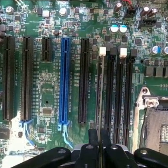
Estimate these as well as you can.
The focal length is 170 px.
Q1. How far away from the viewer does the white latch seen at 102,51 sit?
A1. around 170 millimetres

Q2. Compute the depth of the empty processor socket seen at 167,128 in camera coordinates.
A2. around 189 millimetres

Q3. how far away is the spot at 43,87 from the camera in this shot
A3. around 189 millimetres

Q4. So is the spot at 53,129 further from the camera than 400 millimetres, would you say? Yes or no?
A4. no

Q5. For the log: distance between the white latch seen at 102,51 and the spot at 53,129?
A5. around 101 millimetres

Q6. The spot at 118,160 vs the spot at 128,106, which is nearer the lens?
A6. the spot at 118,160

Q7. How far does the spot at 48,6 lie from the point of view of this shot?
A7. around 185 millimetres

